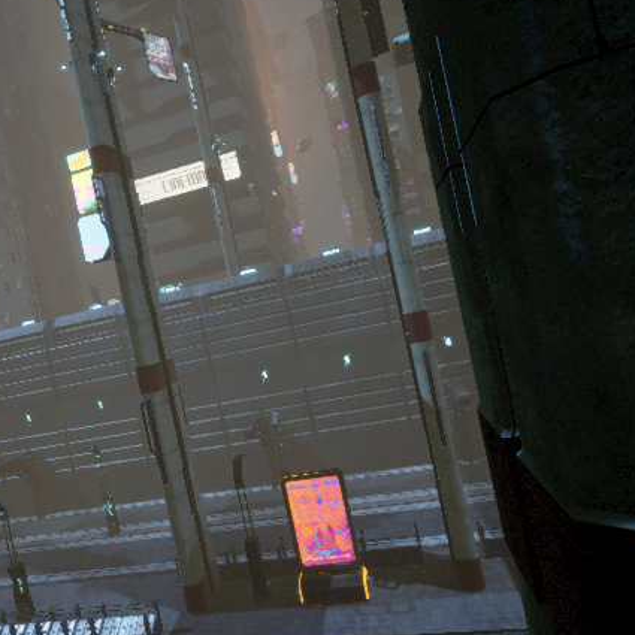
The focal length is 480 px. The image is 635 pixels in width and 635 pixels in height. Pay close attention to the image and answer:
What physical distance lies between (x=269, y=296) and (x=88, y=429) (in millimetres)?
16283

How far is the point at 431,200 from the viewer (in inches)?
1642

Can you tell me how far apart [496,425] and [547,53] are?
233cm

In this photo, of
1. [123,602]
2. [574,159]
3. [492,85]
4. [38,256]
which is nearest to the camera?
[574,159]

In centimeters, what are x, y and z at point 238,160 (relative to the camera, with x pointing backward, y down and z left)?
(-4169, -1393, 720)

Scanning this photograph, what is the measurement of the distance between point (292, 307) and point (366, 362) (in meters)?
5.87

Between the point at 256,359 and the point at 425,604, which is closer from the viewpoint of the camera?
the point at 425,604

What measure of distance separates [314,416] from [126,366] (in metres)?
13.5

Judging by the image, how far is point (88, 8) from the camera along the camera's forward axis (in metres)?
19.0

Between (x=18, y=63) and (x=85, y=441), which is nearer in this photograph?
(x=85, y=441)

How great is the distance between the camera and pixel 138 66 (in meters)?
42.7

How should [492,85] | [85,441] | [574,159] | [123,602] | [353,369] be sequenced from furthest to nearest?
[85,441]
[353,369]
[123,602]
[492,85]
[574,159]

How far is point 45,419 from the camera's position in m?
33.4

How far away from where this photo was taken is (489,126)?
7.15 ft

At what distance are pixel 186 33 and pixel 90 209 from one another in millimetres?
21127

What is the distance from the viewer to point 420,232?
1242 inches

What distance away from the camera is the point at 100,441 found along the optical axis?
108ft

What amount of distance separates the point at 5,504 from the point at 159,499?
12797 mm

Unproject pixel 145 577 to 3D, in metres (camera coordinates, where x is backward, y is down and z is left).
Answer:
(-22.45, 12.52, 8.37)

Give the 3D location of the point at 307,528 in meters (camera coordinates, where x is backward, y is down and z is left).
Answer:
(-24.77, 10.81, 0.67)

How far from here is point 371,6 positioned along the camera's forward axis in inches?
711

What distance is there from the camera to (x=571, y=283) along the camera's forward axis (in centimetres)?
200

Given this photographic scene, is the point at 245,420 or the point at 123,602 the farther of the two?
the point at 245,420
